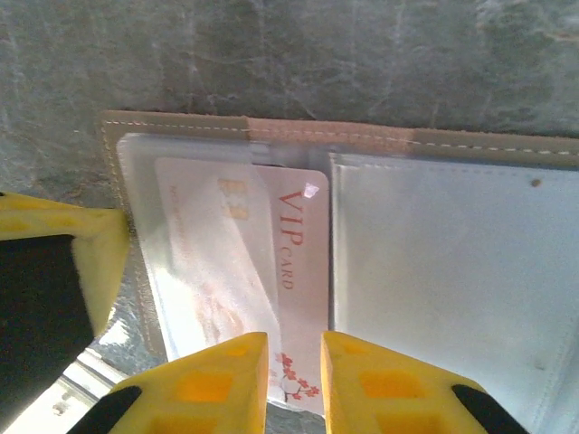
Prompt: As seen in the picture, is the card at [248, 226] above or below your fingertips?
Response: Above.

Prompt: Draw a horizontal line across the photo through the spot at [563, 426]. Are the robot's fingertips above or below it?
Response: Above.

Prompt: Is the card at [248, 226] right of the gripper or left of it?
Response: Left.

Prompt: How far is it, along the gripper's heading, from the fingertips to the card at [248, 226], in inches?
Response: 0.9 inches.

